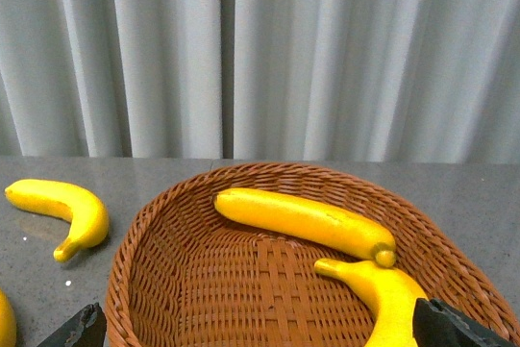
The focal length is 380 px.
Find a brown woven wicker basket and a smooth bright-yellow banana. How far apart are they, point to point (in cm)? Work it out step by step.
Brown woven wicker basket: pixel (234, 340), depth ~ 28.6 cm
Smooth bright-yellow banana: pixel (334, 227), depth ~ 35.9 cm
Difference in the image plane ~ 12.9 cm
Depth difference = 35.9 - 28.6 = 7.3 cm
Total distance = sqrt(difference in the image plane**2 + depth difference**2) = sqrt(12.9**2 + 7.3**2) = 14.8 cm
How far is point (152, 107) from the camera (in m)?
0.630
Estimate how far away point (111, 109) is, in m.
0.648
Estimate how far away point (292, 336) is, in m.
0.289
